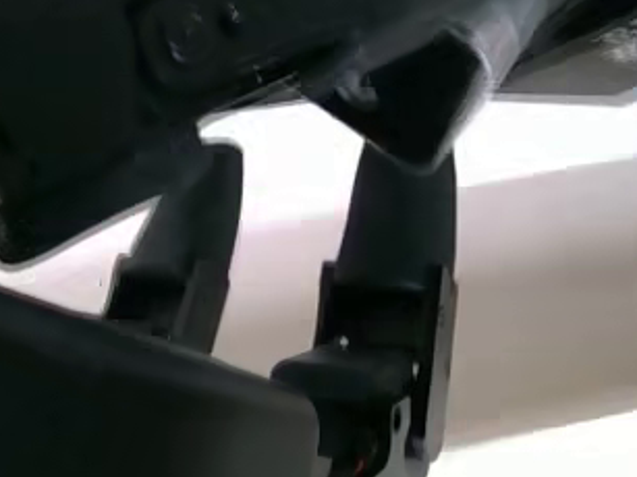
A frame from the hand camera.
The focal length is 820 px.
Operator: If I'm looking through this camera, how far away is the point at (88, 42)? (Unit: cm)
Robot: 8.1 cm
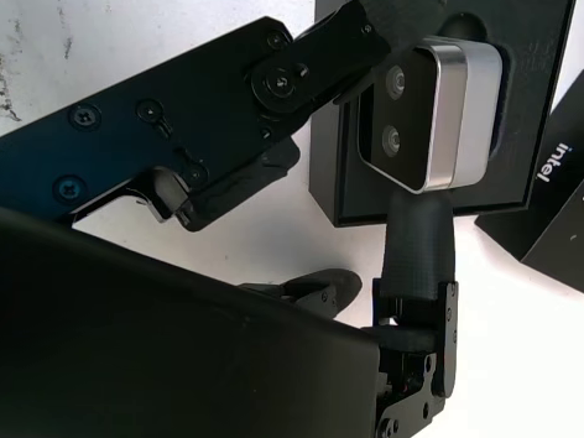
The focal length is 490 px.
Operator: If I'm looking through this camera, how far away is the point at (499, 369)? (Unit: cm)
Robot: 29.1 cm
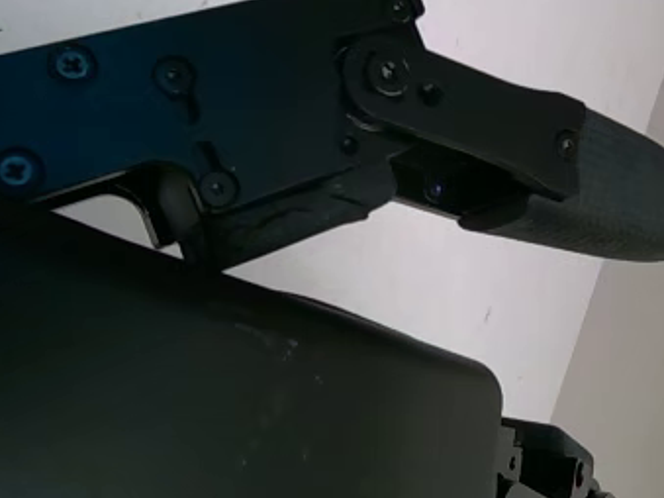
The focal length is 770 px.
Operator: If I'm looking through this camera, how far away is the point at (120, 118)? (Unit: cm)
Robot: 7.6 cm
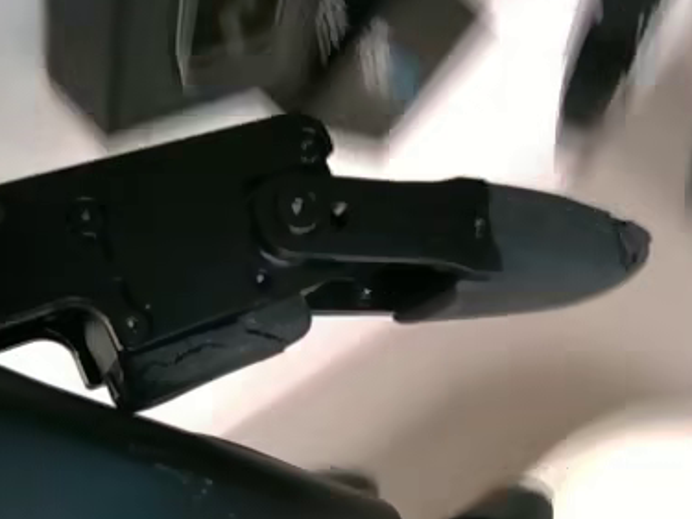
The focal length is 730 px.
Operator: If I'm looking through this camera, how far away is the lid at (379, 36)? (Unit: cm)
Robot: 30.0 cm
